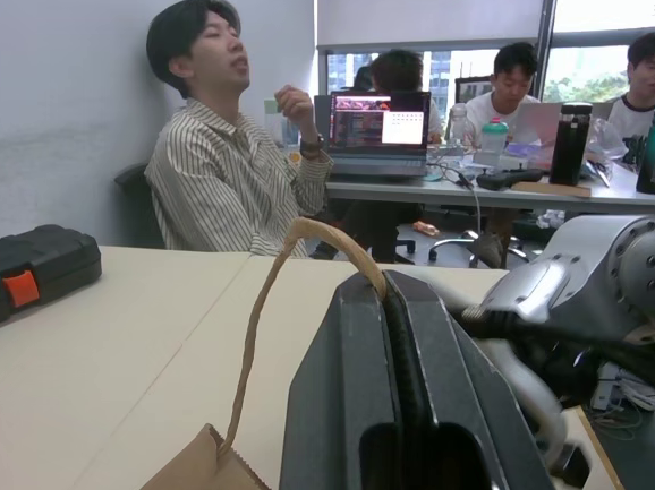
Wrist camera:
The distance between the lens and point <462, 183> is 1.20 m.
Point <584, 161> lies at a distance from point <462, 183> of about 0.29 m.
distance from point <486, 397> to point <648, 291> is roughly 0.21 m
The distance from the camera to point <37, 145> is 0.88 m.
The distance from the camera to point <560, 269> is 0.24 m.
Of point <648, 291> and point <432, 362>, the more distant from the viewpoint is point <648, 291>.
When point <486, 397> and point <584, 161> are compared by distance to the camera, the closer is point <486, 397>.
